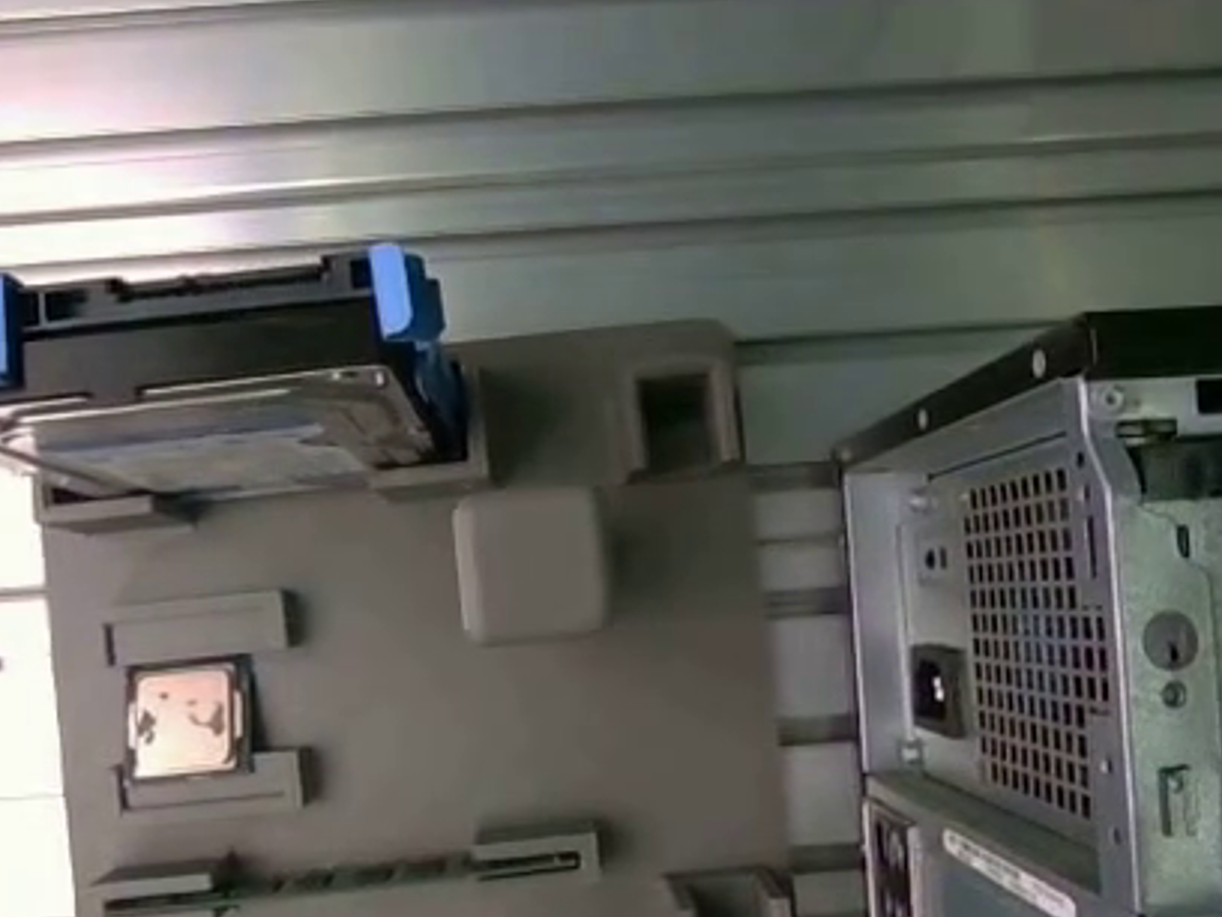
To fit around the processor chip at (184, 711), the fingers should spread 0.03m.
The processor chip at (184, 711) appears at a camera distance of 0.35m.
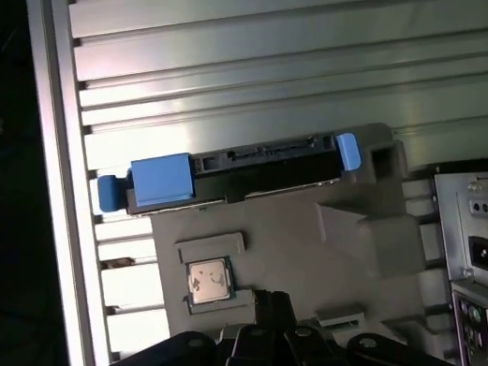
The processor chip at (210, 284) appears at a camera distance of 0.30m.
